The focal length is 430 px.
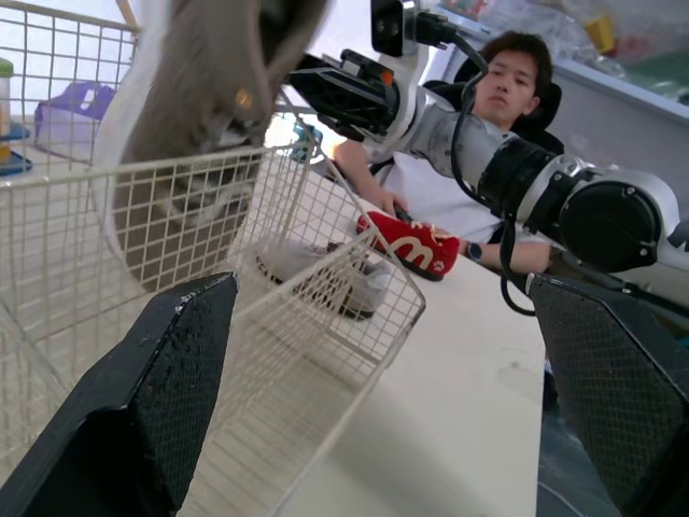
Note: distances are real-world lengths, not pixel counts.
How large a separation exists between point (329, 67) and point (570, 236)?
210mm

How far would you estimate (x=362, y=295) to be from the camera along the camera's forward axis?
0.469m

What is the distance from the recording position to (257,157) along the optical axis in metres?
0.277

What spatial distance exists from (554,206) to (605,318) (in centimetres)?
26.9

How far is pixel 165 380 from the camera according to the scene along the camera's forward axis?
0.209ft

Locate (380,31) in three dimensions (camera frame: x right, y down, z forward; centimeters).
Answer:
(2.6, -17.2, 32.1)

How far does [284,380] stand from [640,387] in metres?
0.333

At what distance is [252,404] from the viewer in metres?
0.335

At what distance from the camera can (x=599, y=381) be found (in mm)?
74

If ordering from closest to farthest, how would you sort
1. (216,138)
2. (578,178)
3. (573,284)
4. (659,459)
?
(659,459)
(573,284)
(216,138)
(578,178)

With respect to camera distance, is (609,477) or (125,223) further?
(125,223)

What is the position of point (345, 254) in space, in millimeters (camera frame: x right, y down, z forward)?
(-1, -2, 340)

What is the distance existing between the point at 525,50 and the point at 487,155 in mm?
870

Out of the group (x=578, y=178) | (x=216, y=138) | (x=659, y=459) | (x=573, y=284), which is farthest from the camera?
(x=578, y=178)

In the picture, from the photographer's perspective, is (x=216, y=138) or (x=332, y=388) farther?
(x=332, y=388)

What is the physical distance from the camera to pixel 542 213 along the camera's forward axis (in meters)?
0.320

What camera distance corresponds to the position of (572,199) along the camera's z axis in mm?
294

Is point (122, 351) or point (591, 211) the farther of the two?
point (591, 211)

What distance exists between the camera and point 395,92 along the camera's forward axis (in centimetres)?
33.9

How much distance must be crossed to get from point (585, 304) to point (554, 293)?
0.011 m

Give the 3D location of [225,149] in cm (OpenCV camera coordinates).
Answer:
(-7.1, -6.3, 24.7)

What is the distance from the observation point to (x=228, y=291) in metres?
0.096

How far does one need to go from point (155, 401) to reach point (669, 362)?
75mm
